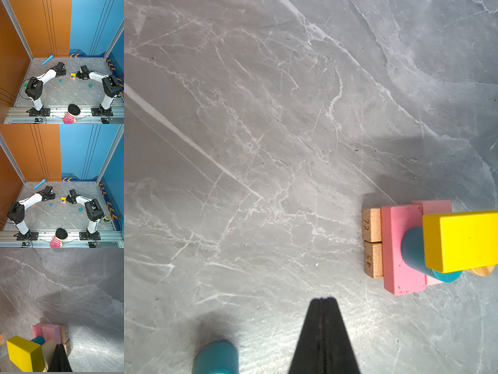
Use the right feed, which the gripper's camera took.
to point at the loose cylinder seen at (215, 368) how must the gripper move in left right and up down
Report lengths in inches. -> 2.4 to the left / 2.9 down
